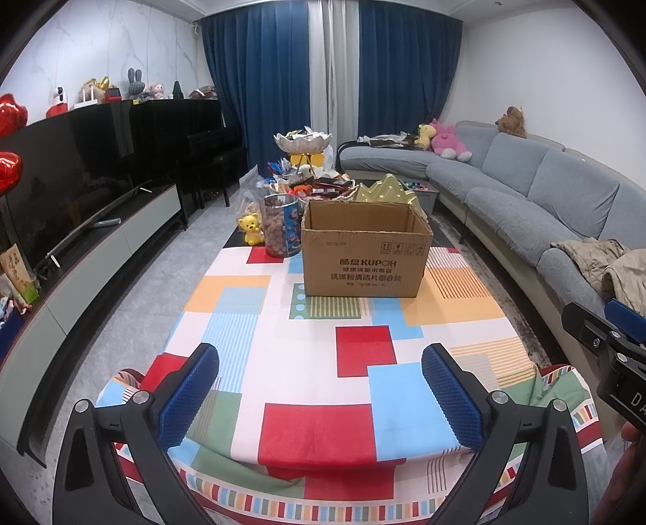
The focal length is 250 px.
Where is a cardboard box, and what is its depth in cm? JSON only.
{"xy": [359, 248], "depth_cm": 42.7}
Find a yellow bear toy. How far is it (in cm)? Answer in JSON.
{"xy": [250, 223], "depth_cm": 65.0}
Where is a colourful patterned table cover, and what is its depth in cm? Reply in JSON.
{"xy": [321, 420], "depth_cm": 29.5}
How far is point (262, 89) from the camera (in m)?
2.068
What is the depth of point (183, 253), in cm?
146.8
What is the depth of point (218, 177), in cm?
198.7
